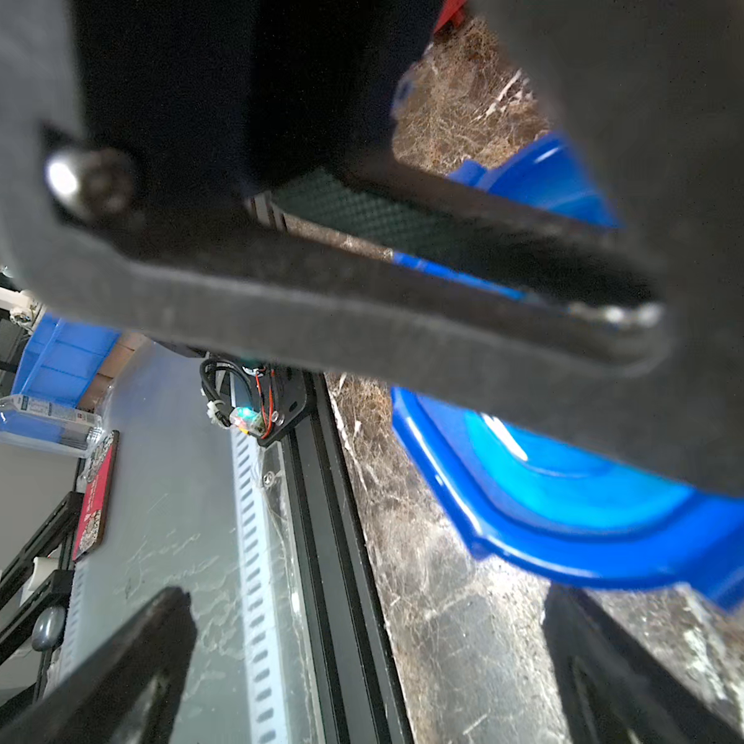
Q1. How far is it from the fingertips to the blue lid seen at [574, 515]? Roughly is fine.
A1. Approx. 5 centimetres

